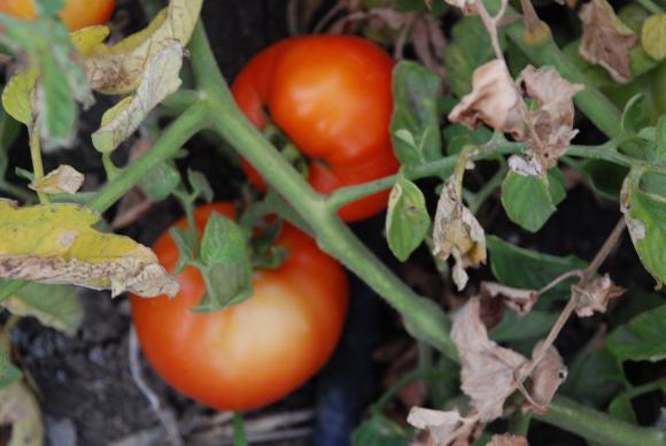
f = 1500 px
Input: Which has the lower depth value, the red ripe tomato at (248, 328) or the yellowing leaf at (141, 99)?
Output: the yellowing leaf
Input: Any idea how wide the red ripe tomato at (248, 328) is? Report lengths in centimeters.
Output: 7.6 cm
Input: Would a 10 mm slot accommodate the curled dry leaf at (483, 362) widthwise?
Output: no
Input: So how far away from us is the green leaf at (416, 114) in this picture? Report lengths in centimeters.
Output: 53.3 cm
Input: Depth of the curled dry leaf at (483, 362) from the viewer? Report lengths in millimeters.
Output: 497 mm
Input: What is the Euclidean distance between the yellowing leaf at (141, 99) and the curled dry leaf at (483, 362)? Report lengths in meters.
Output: 0.148 m
